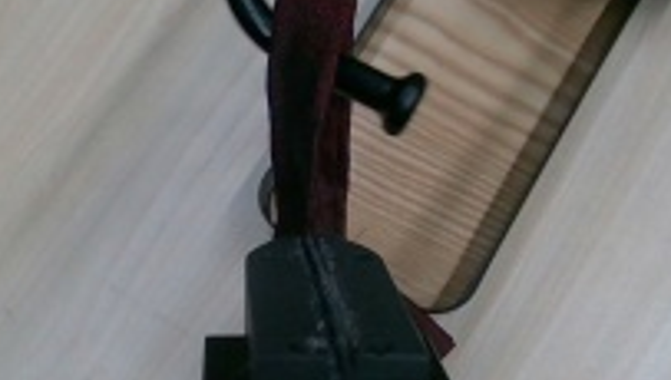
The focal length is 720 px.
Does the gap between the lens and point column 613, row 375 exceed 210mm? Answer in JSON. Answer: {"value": true}
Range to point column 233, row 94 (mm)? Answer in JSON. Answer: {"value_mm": 353}
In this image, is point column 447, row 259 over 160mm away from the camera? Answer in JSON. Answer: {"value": true}
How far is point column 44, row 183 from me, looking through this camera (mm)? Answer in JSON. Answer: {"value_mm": 338}
